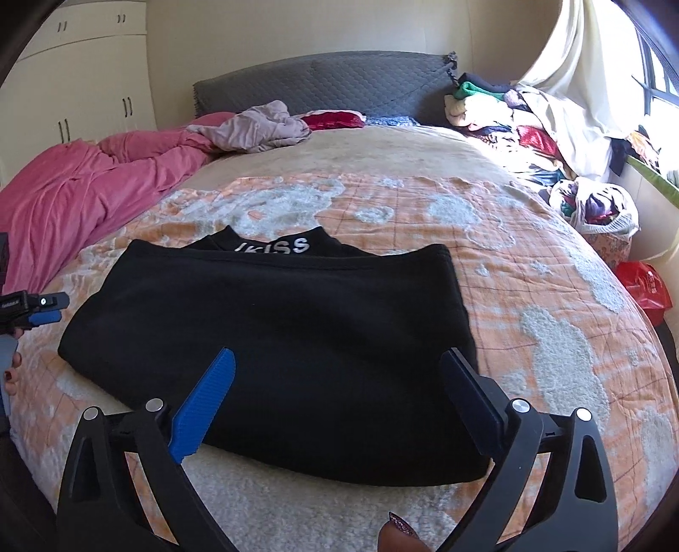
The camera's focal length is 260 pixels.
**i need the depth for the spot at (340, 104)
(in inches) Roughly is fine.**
about 64 in

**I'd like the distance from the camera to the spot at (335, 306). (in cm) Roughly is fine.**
about 21 cm

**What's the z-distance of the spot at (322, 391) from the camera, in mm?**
about 157 mm

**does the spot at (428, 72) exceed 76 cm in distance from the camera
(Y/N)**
Y

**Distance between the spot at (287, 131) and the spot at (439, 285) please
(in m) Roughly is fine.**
about 1.10 m

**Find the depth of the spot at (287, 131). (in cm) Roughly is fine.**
about 103 cm

